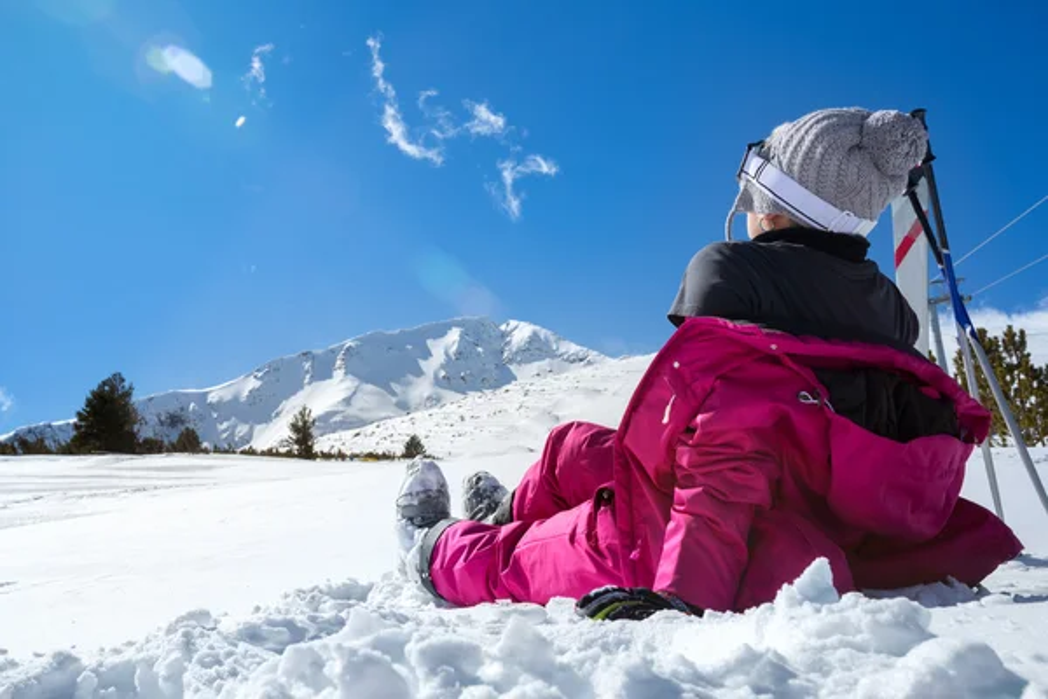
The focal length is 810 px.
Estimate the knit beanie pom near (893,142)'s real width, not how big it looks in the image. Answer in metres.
About 0.091m across.
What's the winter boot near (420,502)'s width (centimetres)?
About 10.9cm across.
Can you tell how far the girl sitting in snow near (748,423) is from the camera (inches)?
41.4in from the camera.
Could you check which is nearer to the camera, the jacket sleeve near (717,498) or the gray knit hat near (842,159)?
The jacket sleeve is in front.
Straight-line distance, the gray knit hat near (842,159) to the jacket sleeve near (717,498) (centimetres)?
About 58.7cm, straight-line.
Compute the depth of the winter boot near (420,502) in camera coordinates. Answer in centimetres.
Roughly 161.3cm from the viewpoint.
